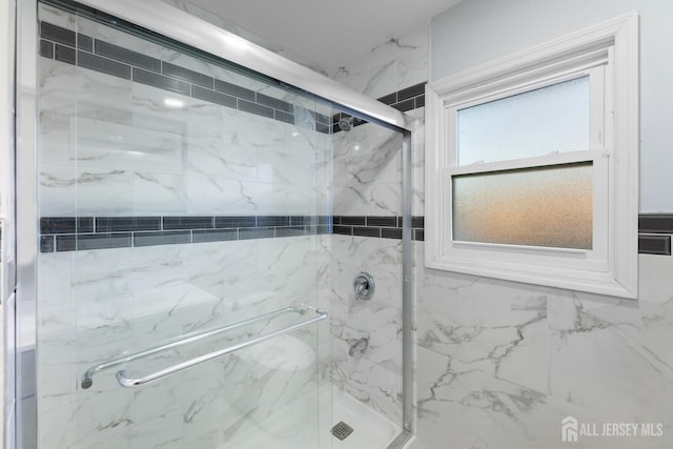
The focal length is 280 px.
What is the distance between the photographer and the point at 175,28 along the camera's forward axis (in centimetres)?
68

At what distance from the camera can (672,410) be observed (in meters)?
0.82

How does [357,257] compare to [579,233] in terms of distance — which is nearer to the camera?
[579,233]

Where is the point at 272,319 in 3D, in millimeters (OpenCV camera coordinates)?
(-299, 445, 1304)

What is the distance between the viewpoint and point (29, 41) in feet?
1.81

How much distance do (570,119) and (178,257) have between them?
1646 millimetres

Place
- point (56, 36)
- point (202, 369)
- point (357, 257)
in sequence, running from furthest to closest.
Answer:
point (357, 257) → point (202, 369) → point (56, 36)

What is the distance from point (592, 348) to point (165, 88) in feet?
5.86

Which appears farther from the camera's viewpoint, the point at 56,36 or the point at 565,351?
the point at 565,351

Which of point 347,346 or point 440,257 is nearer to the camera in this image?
point 440,257

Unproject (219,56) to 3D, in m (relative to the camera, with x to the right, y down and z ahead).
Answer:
(-0.32, -0.46, 0.76)

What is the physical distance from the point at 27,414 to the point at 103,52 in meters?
0.97

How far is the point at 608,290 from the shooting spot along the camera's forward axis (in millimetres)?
904

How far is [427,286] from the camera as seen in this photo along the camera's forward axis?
138 cm

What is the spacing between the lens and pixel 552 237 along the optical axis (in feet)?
3.51

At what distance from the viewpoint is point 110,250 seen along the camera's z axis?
1.01 metres

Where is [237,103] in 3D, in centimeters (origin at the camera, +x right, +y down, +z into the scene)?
(-44, -53, 122)

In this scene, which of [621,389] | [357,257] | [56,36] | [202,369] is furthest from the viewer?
[357,257]

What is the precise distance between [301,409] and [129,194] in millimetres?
1244

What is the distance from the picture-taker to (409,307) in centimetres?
144

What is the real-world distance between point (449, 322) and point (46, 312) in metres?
1.48

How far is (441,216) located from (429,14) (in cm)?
95

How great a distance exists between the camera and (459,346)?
1265 mm
